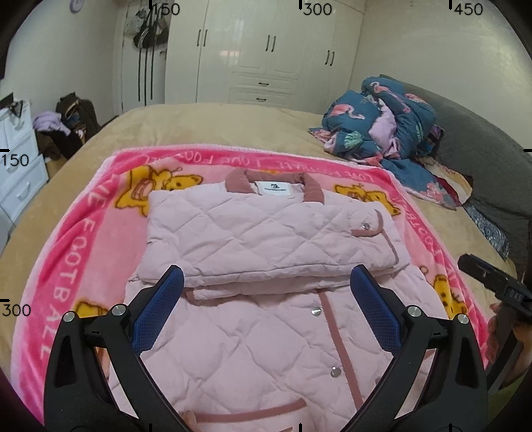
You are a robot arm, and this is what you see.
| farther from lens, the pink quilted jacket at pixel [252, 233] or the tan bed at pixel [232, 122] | tan bed |
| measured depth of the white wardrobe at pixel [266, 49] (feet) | 6.2 |
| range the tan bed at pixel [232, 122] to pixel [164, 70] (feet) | 7.6 |
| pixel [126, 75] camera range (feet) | 6.5 |
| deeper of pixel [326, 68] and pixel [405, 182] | pixel [326, 68] |
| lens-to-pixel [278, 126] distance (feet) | 3.6 |
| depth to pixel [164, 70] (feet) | 7.1 |
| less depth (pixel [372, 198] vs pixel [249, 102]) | pixel [372, 198] |
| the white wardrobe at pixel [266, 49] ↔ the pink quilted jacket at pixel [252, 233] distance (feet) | 8.2 |
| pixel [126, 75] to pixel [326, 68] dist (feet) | 9.5 |
